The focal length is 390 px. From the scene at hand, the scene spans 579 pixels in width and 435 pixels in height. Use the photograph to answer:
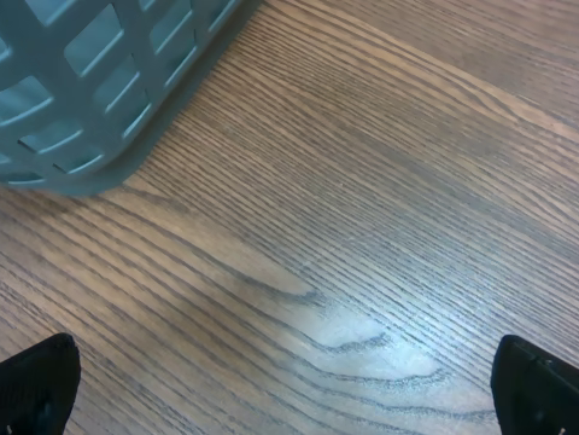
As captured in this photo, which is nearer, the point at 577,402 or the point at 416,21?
the point at 577,402

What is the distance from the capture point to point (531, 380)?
0.249 feet

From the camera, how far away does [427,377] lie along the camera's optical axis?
0.183 metres

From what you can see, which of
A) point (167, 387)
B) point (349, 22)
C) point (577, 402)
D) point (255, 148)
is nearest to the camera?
point (577, 402)

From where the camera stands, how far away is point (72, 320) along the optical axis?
187mm

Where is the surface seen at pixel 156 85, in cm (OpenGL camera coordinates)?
(-5.6, 5.5, -16.3)

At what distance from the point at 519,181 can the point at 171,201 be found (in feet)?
0.620

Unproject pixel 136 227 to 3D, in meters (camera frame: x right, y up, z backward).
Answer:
(-0.080, -0.005, -0.202)

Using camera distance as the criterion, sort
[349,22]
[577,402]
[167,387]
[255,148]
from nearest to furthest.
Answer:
1. [577,402]
2. [167,387]
3. [255,148]
4. [349,22]

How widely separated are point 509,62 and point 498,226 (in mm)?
109

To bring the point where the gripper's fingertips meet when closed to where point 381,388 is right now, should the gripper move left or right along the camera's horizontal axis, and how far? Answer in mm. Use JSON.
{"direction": "right", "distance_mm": 46}

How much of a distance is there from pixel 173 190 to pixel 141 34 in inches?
3.57

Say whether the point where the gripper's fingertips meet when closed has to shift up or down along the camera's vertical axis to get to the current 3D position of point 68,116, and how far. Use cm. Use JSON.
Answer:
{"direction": "up", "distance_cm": 6.7}

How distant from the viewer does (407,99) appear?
231 mm

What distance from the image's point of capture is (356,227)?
0.205m

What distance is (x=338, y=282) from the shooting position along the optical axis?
0.196 m

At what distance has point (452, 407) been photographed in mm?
179

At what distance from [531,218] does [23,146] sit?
23.3 cm

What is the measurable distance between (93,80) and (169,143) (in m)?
0.094

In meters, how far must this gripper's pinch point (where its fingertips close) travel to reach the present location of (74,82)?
0.101

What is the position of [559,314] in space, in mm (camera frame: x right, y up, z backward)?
(132, -48, -193)

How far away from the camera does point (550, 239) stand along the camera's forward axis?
206 mm

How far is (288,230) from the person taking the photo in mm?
204

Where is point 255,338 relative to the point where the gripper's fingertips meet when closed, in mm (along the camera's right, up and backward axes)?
(-13, -24, -91)

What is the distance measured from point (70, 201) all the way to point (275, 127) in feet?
0.389
